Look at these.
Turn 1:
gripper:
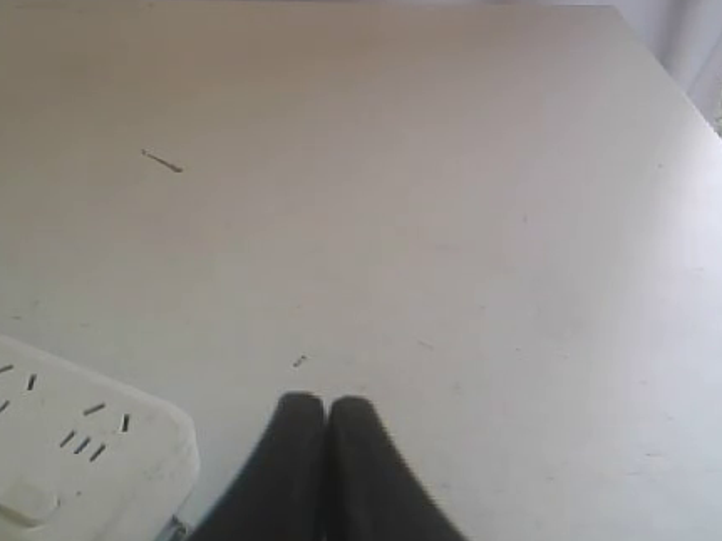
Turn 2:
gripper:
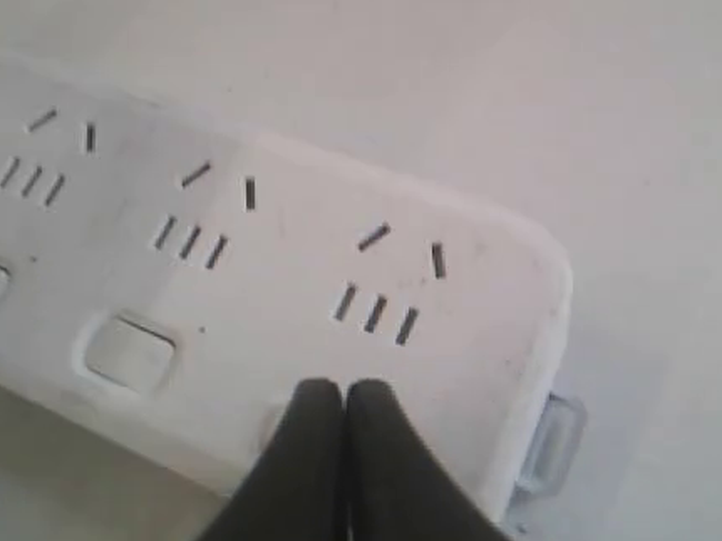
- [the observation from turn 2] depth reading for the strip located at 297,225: 5.9 inches.
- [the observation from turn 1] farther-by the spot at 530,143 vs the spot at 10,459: 9.4 inches.
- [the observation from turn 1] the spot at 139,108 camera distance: 19.3 inches.
